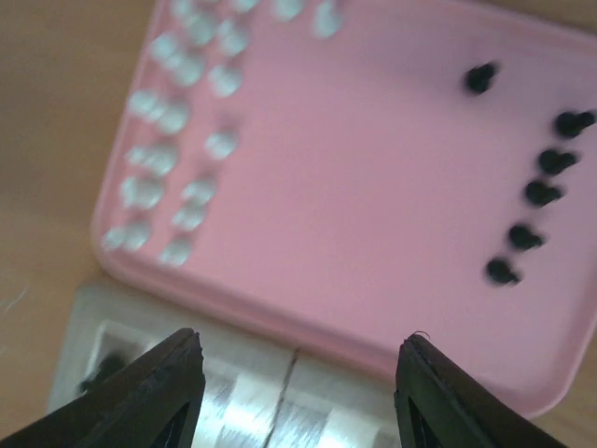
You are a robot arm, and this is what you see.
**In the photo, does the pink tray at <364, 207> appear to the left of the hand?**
No

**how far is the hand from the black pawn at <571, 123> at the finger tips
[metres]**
0.214

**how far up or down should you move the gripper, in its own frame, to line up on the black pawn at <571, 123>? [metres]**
up 0.033

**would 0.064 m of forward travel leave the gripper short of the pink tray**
Yes

